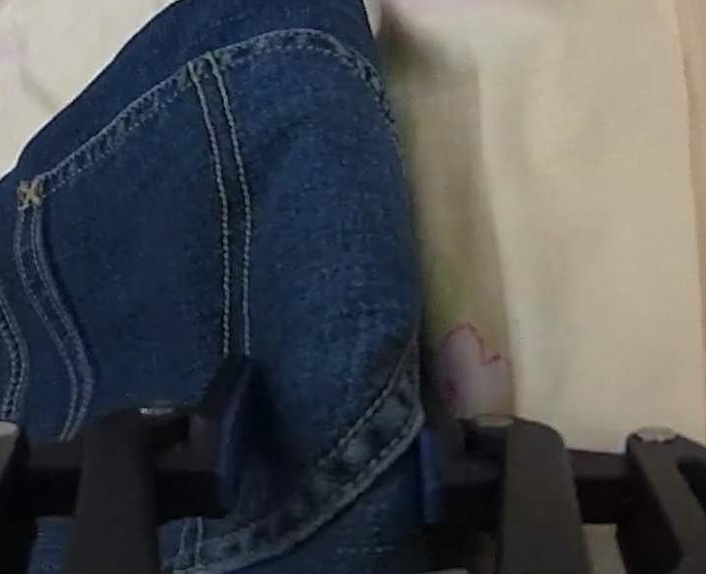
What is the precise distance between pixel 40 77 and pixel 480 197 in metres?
0.31

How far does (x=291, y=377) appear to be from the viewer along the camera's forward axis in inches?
5.15

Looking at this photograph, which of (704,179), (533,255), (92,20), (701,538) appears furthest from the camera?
(92,20)

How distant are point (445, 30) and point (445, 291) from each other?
7.8 cm

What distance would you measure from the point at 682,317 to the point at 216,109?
0.12 meters

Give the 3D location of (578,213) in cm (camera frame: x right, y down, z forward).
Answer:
(4.8, -1.5, 15.2)

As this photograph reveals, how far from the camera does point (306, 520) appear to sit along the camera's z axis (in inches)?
4.67

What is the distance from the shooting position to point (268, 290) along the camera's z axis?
0.507 feet

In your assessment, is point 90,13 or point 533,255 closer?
point 533,255

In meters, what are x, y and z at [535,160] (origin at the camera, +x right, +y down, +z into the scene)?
(0.042, -0.028, 0.164)

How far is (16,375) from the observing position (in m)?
0.23

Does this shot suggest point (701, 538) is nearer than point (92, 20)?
Yes

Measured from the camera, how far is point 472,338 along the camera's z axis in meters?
0.16

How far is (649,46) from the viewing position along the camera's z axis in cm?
15.1

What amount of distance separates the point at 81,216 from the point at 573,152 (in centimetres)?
13.7

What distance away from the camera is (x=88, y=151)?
0.674ft

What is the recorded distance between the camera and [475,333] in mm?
159

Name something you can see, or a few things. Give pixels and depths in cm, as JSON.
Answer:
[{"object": "jeans", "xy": [231, 216], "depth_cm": 17.5}]
